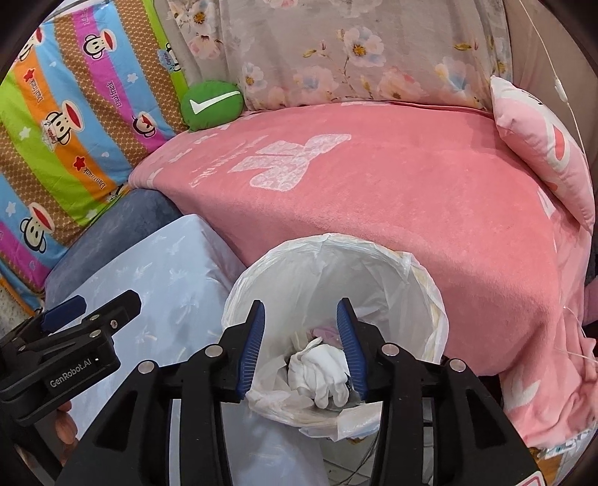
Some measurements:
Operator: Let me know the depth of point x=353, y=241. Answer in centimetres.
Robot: approximately 30.7 cm
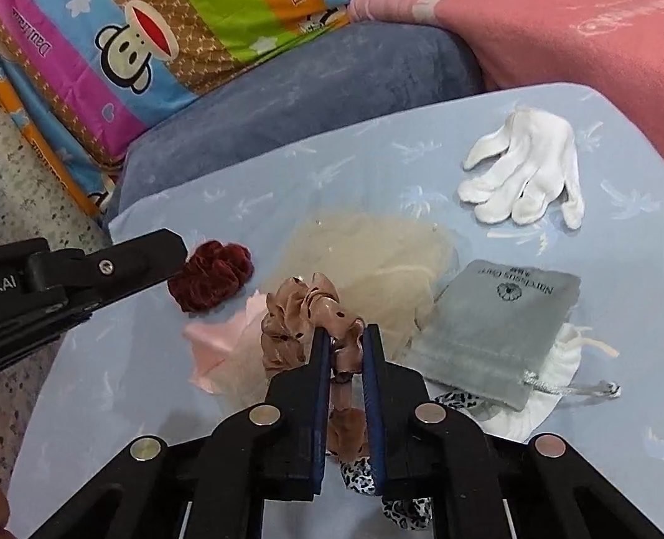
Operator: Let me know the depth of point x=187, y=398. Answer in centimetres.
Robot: approximately 26.2 cm
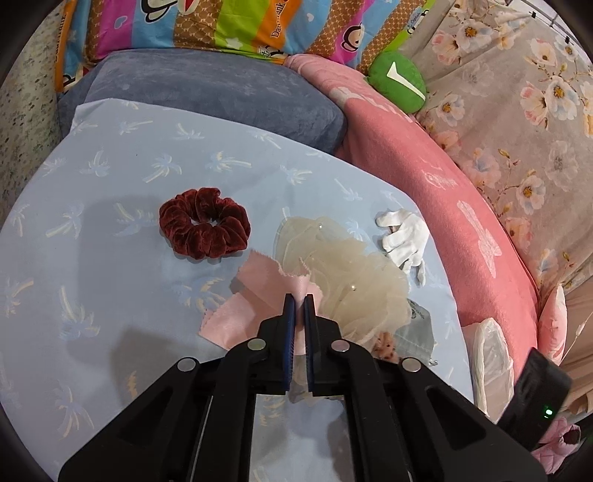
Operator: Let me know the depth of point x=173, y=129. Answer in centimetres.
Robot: approximately 25.0 cm
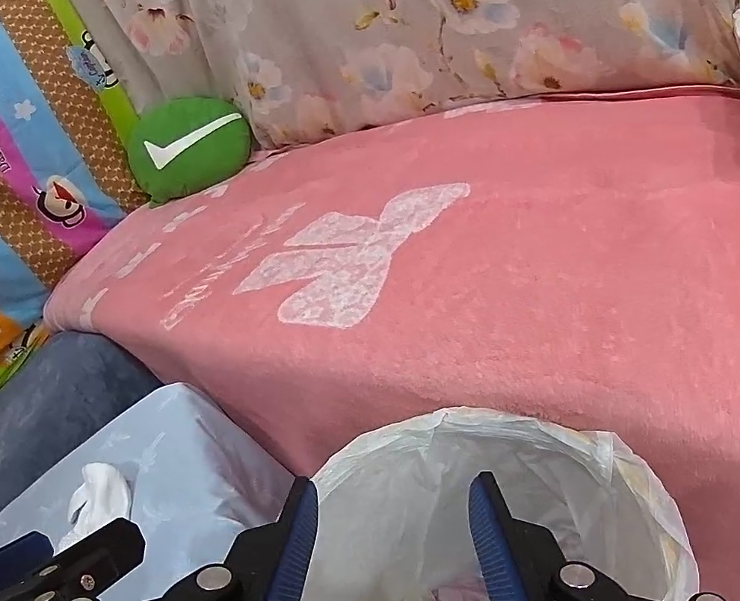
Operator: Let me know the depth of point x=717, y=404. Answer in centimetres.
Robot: approximately 21.0 cm
